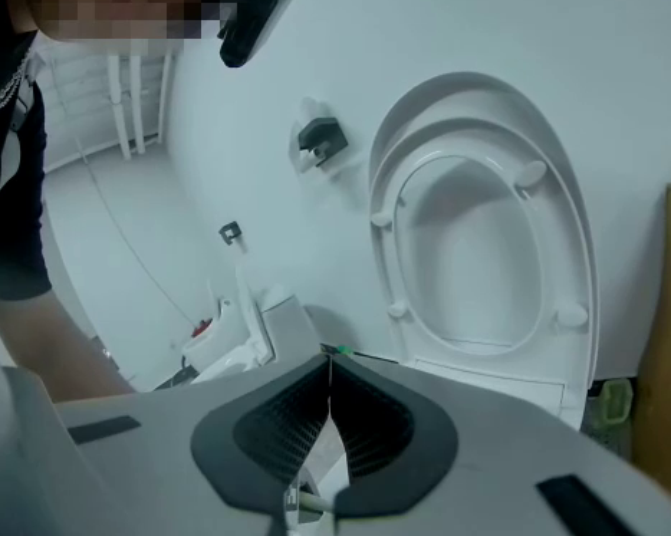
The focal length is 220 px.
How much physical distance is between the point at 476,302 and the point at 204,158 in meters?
1.744

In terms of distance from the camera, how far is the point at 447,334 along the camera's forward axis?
38.5 centimetres

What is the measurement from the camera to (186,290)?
6.315ft

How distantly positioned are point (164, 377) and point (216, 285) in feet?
3.576

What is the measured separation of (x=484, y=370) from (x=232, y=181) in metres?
1.420

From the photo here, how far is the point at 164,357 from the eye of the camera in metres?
1.713

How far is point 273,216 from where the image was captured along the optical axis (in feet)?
3.459

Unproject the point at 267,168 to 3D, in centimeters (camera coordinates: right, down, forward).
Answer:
(-30.9, -44.4, 90.0)

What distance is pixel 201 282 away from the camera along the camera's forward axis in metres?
2.024

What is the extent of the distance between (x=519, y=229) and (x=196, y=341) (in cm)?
194.7

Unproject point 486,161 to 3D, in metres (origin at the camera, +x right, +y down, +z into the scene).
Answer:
(0.181, -0.123, 0.209)

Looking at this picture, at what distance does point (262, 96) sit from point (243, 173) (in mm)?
441

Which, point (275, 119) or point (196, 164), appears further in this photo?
point (196, 164)

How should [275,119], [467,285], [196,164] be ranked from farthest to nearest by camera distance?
[196,164], [275,119], [467,285]

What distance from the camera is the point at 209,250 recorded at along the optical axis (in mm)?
2108

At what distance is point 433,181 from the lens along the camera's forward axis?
0.319m

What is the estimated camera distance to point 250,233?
4.358 ft

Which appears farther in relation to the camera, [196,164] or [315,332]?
[196,164]

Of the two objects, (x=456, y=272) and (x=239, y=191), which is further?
(x=239, y=191)

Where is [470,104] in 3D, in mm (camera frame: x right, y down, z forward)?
(207, -244, 243)

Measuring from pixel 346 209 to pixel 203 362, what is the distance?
1514 mm

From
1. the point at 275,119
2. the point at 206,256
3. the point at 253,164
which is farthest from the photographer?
the point at 206,256

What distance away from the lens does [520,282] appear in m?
0.274
